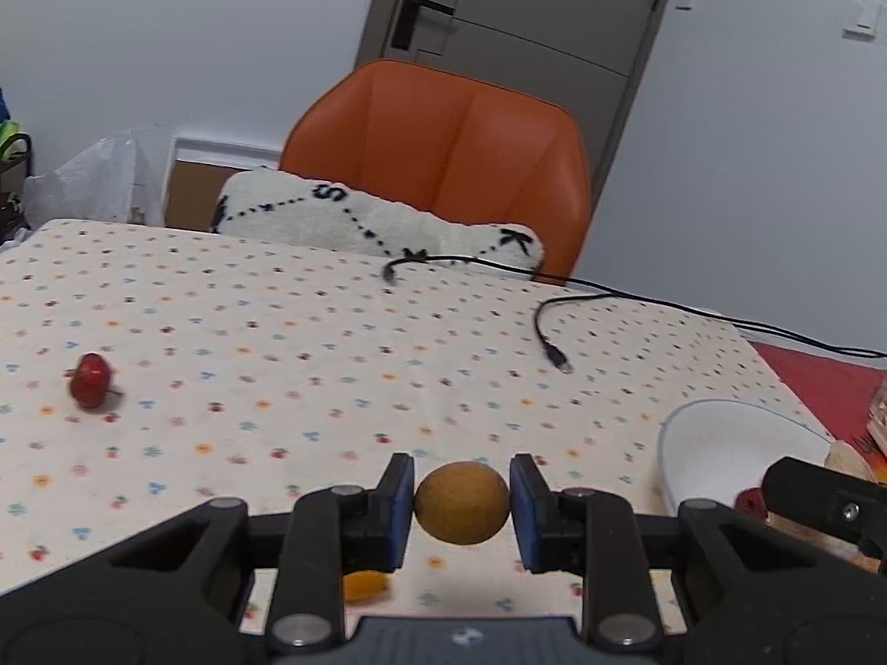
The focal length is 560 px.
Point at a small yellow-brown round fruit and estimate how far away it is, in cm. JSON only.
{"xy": [461, 505], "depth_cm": 13.3}
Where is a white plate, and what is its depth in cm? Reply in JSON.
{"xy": [717, 448], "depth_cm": 32.1}
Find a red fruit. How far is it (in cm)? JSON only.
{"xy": [92, 373], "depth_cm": 22.1}
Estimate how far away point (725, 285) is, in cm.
121.9
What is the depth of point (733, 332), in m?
0.57
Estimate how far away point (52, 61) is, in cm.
115.3
